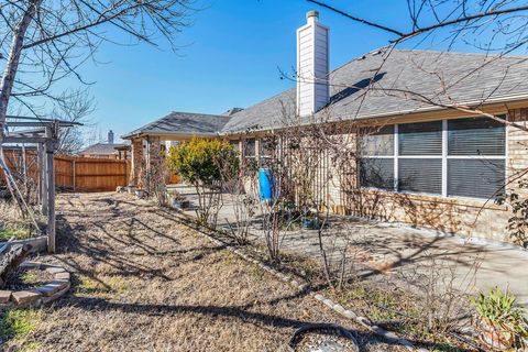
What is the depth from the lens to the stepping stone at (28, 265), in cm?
503.9
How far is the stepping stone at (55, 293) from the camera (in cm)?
413.9
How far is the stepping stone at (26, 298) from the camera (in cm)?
389.3
